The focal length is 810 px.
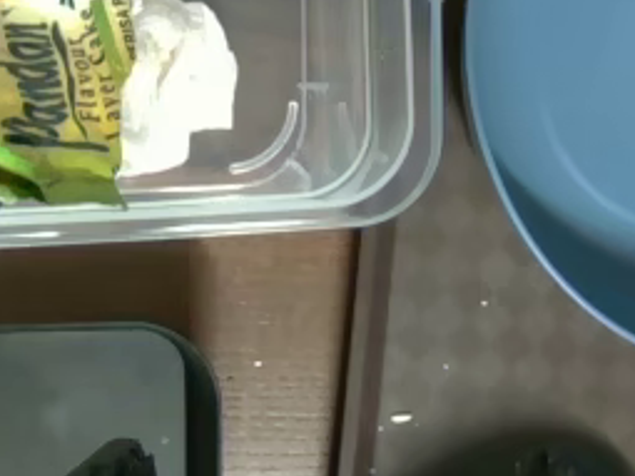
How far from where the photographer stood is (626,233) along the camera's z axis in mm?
295

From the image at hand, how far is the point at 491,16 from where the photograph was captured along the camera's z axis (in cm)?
26.4

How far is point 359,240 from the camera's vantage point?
0.28 meters

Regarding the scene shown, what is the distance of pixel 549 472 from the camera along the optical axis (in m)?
0.09

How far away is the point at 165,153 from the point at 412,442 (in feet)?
0.44

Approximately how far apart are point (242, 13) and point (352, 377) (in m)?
0.13

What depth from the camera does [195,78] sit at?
0.24 m

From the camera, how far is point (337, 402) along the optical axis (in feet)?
0.94

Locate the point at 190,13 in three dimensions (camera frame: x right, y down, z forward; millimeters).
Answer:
(-38, -67, 239)

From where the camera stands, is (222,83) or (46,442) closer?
(222,83)

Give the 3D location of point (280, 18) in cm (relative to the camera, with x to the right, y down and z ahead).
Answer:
(-1.3, -7.4, 27.1)

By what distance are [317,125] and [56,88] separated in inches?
3.90

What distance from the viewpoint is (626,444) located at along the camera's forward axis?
301 mm

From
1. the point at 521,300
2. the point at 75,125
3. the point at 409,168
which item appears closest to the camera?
the point at 409,168

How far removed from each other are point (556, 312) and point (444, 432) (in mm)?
59

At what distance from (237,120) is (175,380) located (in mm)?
89

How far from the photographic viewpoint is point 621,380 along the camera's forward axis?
0.982 feet

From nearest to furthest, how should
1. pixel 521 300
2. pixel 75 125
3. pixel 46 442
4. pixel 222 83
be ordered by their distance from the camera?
1. pixel 75 125
2. pixel 222 83
3. pixel 46 442
4. pixel 521 300

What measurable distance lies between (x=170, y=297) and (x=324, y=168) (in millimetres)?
68

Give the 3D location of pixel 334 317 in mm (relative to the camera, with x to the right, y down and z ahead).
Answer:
(6, 27, 284)

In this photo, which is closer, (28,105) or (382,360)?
(28,105)

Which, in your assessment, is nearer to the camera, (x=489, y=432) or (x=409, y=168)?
(x=409, y=168)

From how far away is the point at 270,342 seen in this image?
0.920 ft
